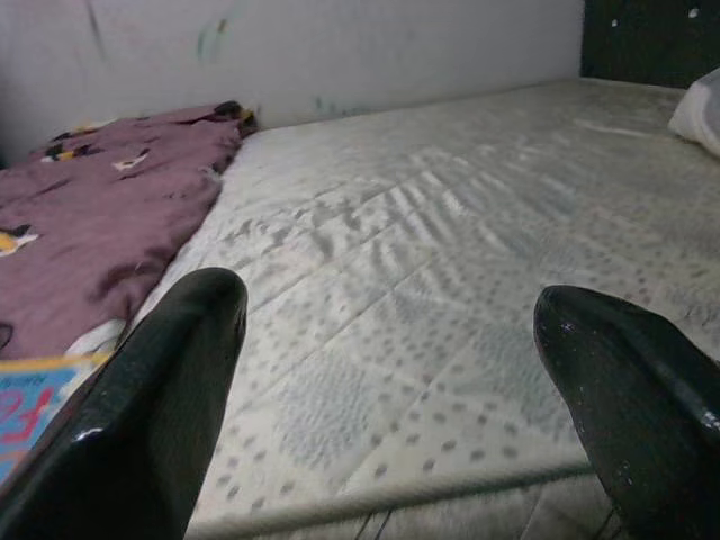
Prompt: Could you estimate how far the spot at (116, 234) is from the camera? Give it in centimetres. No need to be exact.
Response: 63cm.

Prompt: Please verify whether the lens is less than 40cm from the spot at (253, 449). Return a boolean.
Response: true

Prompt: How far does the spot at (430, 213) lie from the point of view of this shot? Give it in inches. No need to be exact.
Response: Maybe 24in.

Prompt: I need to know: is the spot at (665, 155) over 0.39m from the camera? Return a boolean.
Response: true

